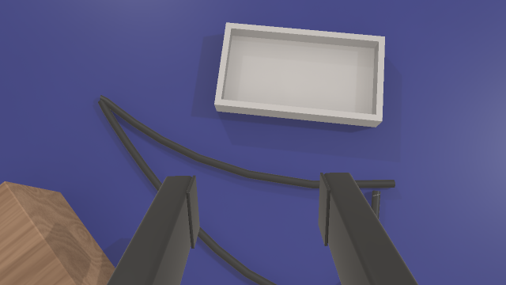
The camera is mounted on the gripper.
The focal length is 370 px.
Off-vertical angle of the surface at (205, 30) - 90 deg
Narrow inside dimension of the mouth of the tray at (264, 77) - 46 mm
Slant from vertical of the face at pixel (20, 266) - 90 deg
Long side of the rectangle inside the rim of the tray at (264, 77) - 88 mm
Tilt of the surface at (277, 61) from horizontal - 0 deg
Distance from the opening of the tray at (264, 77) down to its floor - 9 mm
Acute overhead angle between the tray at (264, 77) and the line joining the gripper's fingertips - 7 deg
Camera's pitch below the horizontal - 76 deg
